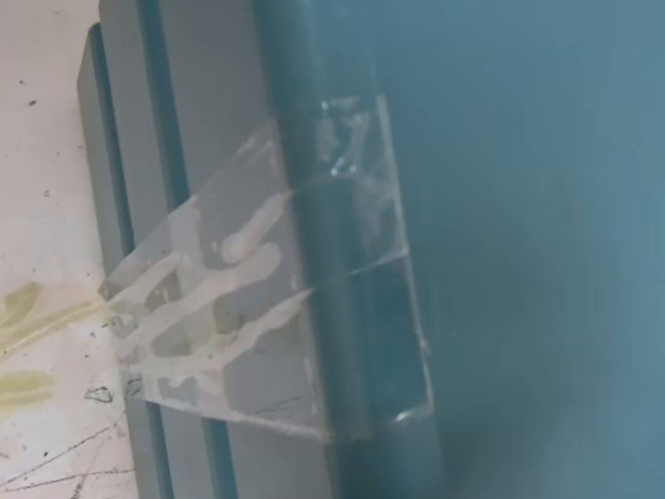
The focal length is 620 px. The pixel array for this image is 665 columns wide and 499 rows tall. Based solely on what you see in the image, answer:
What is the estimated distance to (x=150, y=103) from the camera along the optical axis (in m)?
0.176

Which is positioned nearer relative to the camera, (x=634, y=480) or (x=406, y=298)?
(x=406, y=298)

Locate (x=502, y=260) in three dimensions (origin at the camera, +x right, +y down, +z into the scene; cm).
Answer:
(3.1, 0.2, 11.0)

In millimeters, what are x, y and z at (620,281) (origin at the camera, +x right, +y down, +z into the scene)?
(60, 6, 121)

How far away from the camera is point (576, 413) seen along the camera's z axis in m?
0.112

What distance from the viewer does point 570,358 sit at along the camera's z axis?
11.3 cm

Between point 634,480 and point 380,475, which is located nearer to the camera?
point 380,475

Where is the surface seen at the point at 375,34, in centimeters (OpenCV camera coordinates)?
(0.8, -3.3, 10.3)

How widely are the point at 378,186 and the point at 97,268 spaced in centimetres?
22.6

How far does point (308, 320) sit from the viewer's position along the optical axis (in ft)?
0.329

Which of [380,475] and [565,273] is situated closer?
[380,475]

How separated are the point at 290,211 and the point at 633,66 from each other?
0.286 feet

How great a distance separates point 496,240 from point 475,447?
0.034m

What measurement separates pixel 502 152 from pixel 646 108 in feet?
0.155

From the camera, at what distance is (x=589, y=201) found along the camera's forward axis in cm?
12.0

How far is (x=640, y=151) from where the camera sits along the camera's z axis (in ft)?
0.423

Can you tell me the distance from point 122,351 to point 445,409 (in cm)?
21.6

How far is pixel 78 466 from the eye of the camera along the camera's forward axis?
0.289 meters

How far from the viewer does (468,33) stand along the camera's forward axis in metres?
0.112

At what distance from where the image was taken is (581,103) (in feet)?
0.401

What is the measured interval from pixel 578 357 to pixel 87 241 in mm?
235
